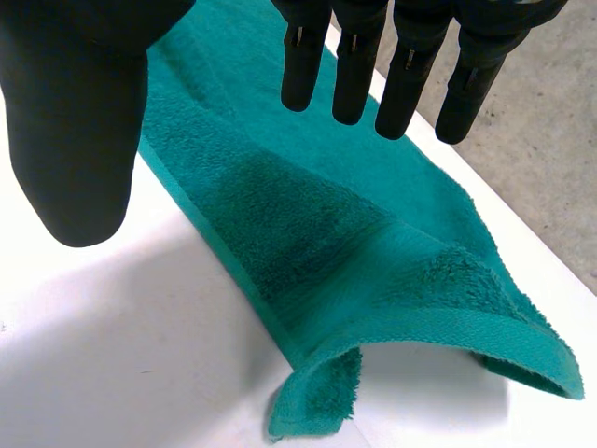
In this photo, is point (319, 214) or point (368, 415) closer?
point (368, 415)

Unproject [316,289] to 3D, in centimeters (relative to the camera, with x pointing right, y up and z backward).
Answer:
(1.1, -3.7, -19.6)

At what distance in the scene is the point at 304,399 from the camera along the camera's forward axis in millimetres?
153

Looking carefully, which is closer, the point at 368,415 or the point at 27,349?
the point at 27,349

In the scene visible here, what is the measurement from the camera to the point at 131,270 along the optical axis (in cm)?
15.4

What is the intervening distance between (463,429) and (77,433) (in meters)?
0.201

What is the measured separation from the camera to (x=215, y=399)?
0.142m

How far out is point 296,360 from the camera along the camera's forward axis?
17.0cm

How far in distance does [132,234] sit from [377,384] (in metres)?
0.146

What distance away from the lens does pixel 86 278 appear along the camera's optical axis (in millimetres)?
142

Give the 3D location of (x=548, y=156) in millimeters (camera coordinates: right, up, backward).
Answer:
(381, 97, -548)

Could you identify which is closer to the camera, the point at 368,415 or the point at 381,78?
the point at 368,415

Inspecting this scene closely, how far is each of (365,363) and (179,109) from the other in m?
0.184

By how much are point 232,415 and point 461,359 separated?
171mm

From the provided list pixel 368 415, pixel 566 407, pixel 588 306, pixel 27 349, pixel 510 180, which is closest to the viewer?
pixel 27 349

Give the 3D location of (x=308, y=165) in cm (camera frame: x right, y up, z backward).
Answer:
(1.0, 4.4, -29.2)

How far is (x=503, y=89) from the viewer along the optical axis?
0.563 meters

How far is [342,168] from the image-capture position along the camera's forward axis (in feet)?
1.050

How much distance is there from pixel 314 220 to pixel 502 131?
0.501m

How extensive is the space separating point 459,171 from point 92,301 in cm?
53.5

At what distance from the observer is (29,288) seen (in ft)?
0.425

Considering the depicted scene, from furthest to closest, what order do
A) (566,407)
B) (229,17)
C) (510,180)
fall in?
(510,180) > (229,17) > (566,407)

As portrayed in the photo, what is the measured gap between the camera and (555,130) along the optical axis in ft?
1.758
